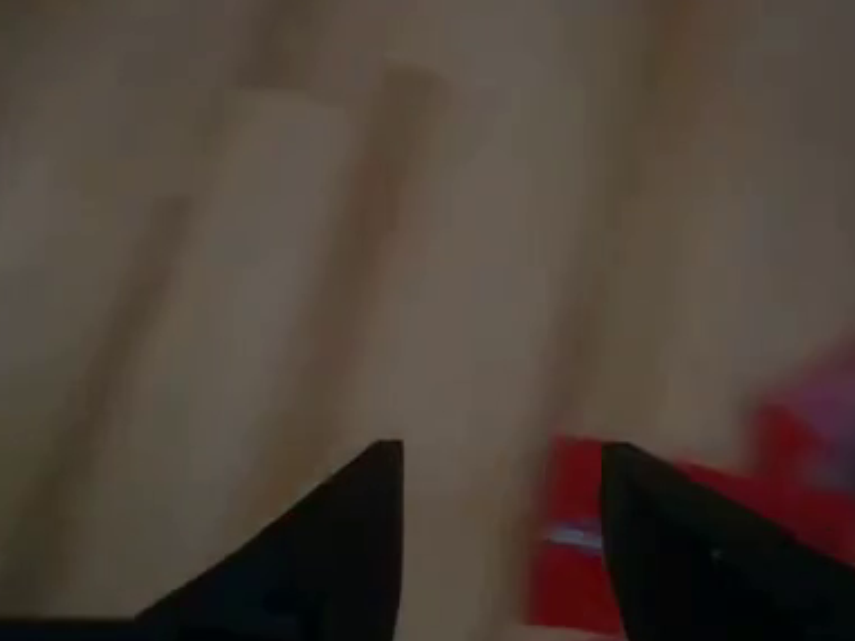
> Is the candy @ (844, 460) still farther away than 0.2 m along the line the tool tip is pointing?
No
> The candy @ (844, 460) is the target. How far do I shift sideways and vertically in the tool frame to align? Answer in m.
0.132 m to the right; 0.068 m down
